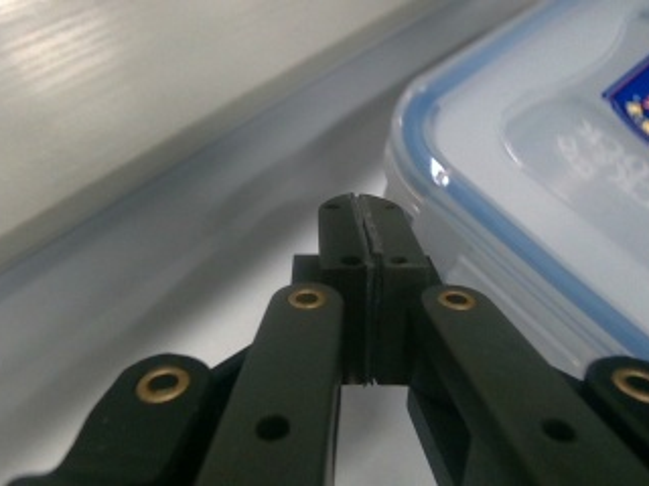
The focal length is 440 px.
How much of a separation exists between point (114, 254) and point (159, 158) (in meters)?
0.030

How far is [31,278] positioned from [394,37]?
154 millimetres

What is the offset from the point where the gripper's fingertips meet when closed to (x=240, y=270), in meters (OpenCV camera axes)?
(-0.034, 0.006, 0.010)

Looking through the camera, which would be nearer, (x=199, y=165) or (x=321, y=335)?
(x=321, y=335)

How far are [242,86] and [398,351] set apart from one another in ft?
0.314

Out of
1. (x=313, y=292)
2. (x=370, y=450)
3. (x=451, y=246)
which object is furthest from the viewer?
(x=451, y=246)

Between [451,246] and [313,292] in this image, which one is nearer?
[313,292]

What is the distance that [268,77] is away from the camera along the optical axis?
14.1 cm

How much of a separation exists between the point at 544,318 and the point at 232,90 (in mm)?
113

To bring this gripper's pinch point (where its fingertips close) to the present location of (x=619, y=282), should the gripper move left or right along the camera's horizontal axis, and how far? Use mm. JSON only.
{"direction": "right", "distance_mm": 73}

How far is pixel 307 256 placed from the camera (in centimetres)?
9.6

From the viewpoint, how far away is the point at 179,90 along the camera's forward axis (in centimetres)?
13.3

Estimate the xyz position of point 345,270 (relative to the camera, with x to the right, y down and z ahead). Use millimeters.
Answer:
(4, 5, 84)

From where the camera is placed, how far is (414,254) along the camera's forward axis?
0.291 ft

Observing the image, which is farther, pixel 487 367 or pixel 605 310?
pixel 605 310

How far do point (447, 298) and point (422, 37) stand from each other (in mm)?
141

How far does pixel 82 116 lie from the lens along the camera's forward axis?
4.90 inches

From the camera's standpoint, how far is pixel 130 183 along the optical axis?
125 mm

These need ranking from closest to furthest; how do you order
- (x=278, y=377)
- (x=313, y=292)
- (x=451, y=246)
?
(x=278, y=377), (x=313, y=292), (x=451, y=246)

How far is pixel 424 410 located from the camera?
7.7 centimetres

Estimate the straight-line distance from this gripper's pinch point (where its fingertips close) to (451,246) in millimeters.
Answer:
35

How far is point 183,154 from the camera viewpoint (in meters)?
0.134

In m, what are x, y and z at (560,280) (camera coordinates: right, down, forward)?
(0.063, 0.010, 0.117)

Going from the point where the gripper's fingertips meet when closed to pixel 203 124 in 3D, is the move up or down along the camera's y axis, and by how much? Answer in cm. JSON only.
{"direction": "up", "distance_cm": 3.8}

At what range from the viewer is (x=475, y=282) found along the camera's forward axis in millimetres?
133

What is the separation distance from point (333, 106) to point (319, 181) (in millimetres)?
34

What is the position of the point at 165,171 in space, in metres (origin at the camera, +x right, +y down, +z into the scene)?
(-0.048, -0.022, 0.133)
